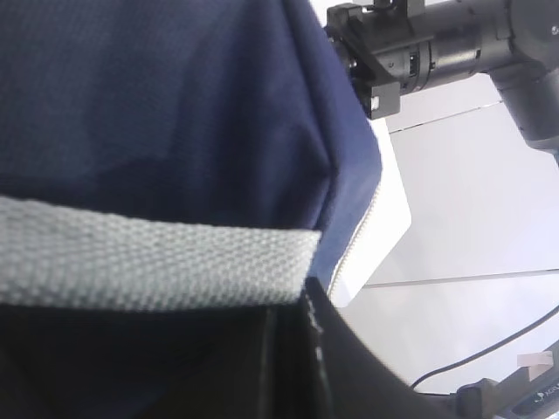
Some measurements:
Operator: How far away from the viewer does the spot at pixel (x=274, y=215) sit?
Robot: About 11.3 centimetres
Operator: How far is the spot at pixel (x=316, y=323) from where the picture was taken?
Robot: About 9.0 centimetres
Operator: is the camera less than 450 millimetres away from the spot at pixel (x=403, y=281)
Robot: No
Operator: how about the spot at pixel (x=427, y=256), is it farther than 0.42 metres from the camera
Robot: Yes
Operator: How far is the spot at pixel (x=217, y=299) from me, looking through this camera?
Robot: About 9.3 centimetres
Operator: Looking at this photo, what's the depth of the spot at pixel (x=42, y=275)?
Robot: About 8.0 centimetres
